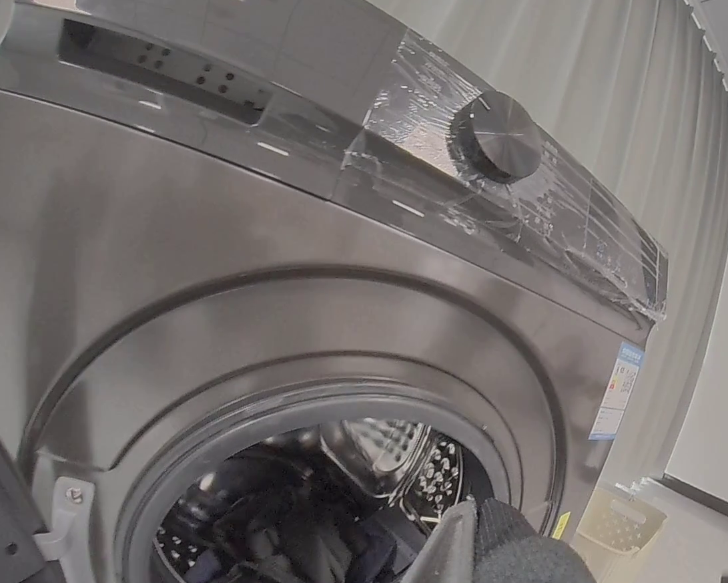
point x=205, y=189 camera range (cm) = 16.2
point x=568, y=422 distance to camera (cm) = 26.3
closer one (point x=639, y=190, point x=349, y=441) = point x=349, y=441
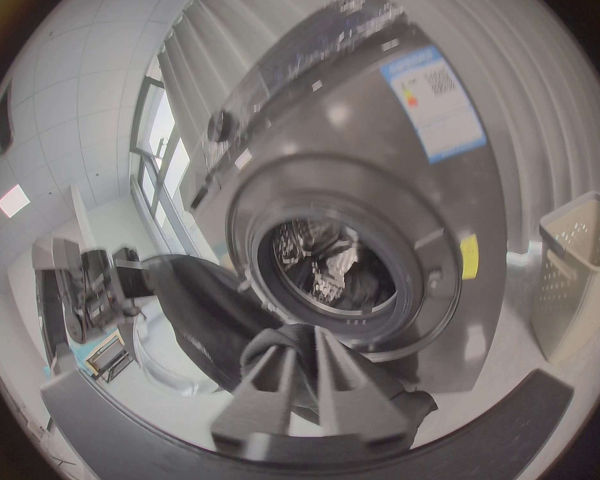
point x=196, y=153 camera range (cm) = 30.2
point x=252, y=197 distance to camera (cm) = 27.9
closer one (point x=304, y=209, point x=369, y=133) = point x=369, y=133
